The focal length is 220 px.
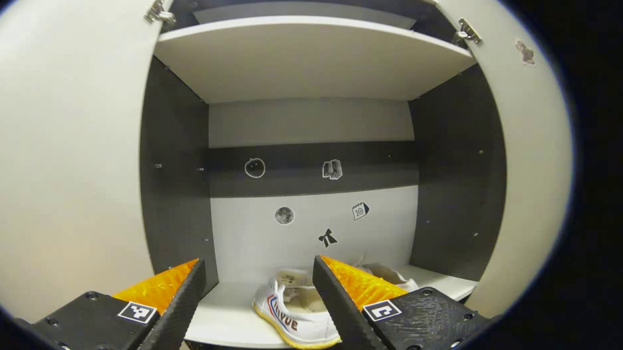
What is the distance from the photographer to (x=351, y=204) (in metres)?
0.452

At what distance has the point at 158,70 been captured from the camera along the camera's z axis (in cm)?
18.6

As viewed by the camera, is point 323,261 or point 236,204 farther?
point 236,204

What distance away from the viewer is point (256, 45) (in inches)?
8.73

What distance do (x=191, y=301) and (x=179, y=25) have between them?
36.1cm

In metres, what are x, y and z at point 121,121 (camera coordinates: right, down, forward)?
(-0.156, -0.052, 0.120)

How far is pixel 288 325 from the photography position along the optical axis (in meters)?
0.189

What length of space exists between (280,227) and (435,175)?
1.149 ft

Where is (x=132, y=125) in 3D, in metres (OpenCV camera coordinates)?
(-0.158, -0.052, 0.137)

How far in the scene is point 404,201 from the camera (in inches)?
18.63

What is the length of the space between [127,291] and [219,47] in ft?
0.982

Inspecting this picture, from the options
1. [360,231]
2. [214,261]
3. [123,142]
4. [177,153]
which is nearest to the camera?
[123,142]

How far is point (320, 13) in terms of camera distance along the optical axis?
12.06 inches

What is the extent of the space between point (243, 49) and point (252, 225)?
1.203 ft

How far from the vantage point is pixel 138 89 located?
13.8cm

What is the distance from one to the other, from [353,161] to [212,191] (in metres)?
0.307

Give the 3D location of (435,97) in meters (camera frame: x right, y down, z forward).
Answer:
(0.274, -0.175, 0.369)

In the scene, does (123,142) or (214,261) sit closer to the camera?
(123,142)

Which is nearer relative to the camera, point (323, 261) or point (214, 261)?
point (323, 261)

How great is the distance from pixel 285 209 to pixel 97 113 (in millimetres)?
378

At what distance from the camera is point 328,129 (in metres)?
0.450

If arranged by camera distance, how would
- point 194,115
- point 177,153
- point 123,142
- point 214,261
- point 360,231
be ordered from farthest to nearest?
point 360,231, point 214,261, point 194,115, point 177,153, point 123,142

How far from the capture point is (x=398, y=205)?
47.0 cm
